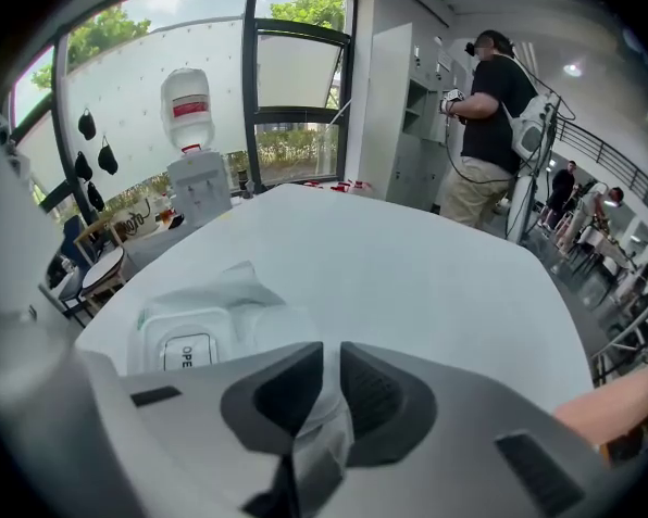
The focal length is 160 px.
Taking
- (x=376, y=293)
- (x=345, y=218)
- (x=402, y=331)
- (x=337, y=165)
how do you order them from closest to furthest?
(x=402, y=331), (x=376, y=293), (x=345, y=218), (x=337, y=165)

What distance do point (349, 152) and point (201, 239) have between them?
1747 millimetres

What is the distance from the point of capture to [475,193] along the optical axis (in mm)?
606

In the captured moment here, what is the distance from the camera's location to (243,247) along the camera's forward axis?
0.729 ft

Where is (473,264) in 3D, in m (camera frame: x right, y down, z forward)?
(0.239, 0.008, 0.205)

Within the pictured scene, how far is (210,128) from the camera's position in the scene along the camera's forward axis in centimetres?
67.3

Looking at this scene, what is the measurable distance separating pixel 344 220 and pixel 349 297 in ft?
0.524

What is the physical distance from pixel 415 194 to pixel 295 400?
1.811m

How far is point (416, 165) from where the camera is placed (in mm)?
1201

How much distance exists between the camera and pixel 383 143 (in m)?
1.104

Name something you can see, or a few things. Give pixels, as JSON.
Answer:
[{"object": "person", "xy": [493, 115]}]

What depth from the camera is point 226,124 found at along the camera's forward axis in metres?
0.986

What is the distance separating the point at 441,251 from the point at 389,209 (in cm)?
14.9

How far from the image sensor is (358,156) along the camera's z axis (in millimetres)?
1437

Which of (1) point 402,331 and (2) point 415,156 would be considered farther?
(2) point 415,156

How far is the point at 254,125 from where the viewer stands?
1.075 m

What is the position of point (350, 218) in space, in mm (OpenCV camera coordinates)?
(48, -73, 289)

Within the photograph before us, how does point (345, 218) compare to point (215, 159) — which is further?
point (215, 159)
